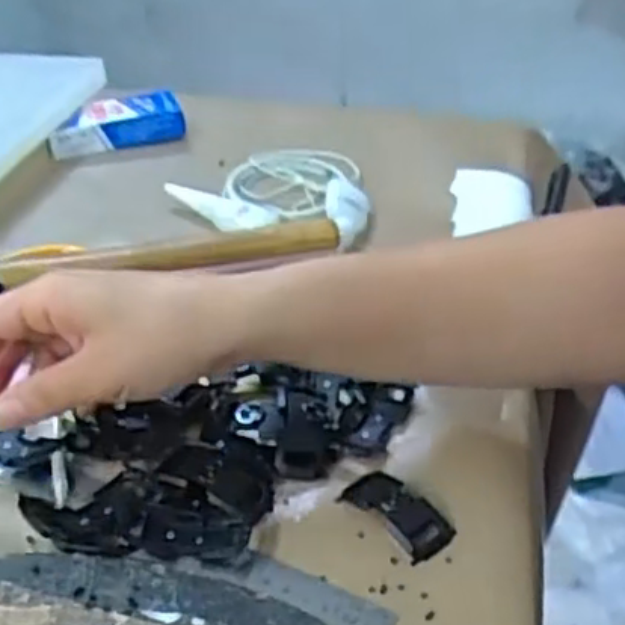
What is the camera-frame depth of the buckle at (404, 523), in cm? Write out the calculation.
Edge pixels: (356, 479), (444, 550)
Physical size across the view ≈ 5.3 cm
Apparent size = sqrt((444 - 356)^2 + (550 - 479)^2) = 113 px
Focal length ≈ 920 px
Distance = focal length * physical size / apparent size = 920 * 5.3 / 113 = 43.2 cm
